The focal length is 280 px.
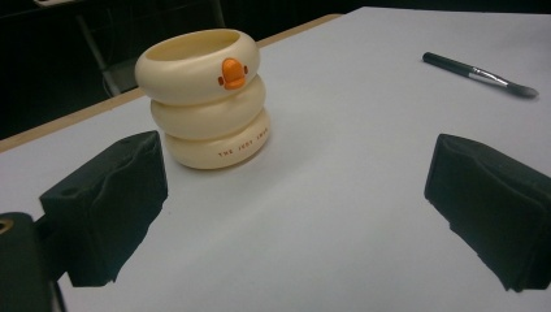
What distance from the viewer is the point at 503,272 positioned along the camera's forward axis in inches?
2.55

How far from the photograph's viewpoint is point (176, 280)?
0.169 meters

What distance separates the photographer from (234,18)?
88.87 inches

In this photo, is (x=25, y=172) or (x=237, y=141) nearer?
(x=237, y=141)

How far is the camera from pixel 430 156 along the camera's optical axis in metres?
0.228

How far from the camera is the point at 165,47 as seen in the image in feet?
0.820

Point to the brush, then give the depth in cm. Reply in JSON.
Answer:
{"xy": [480, 73], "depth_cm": 31.4}

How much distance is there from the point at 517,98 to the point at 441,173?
28.8 cm

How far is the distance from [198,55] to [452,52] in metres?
0.350

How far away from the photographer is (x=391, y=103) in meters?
0.303

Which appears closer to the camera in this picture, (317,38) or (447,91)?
(447,91)

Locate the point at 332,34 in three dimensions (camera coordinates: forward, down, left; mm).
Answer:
(535, -231, -110)

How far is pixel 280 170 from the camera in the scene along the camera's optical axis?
0.780ft

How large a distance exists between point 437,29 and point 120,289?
0.572 metres

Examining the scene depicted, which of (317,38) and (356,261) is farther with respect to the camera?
(317,38)

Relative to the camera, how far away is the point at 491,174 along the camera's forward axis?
6.5 cm

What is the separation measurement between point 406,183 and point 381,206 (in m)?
0.031

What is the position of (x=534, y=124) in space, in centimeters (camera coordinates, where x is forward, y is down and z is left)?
(24.4, -2.7, -22.8)
